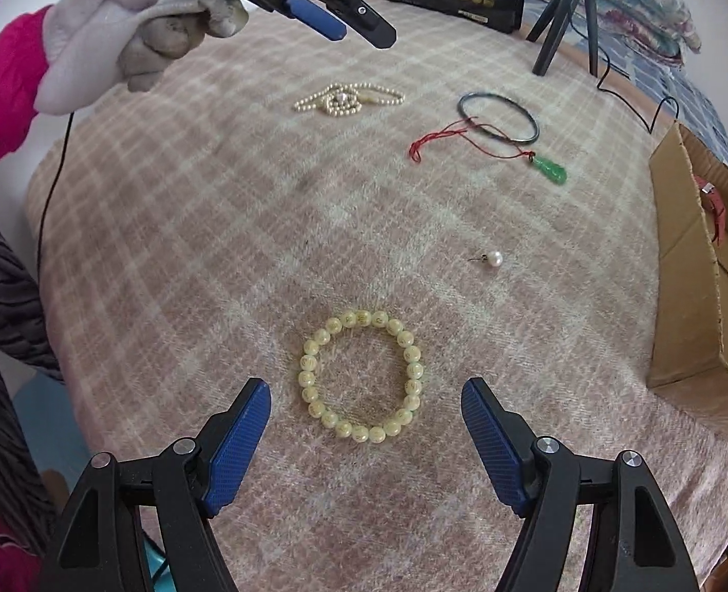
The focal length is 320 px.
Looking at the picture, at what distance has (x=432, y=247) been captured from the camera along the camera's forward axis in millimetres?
166

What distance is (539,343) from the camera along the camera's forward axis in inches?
5.65

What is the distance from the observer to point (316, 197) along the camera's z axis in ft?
0.60

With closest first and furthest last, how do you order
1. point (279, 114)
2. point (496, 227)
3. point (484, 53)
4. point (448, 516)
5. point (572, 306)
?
point (448, 516), point (572, 306), point (496, 227), point (279, 114), point (484, 53)

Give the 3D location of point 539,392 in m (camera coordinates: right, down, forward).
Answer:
(0.086, 0.047, 0.134)

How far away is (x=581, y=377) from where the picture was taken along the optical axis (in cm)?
13.5

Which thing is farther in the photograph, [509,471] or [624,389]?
[624,389]

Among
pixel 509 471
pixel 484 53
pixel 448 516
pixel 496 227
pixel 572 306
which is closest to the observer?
pixel 509 471

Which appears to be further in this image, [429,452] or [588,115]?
[588,115]

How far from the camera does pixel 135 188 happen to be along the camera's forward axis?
0.20 m

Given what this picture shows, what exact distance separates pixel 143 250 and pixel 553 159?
12.04 inches

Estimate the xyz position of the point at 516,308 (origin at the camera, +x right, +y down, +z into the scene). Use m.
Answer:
(0.079, 0.006, 0.151)

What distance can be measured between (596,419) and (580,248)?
0.10 m

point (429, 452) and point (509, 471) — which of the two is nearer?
point (509, 471)

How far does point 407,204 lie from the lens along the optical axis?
0.18m

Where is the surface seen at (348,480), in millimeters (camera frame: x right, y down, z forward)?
(-7, 83, 125)

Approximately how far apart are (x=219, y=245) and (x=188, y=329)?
53mm

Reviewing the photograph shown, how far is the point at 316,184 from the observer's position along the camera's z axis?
186 millimetres

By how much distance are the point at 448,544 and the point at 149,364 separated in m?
0.18

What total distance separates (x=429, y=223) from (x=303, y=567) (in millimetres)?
193

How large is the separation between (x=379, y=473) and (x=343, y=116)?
23.2 centimetres

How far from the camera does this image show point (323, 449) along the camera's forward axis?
0.430 ft

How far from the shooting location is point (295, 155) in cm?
19.7
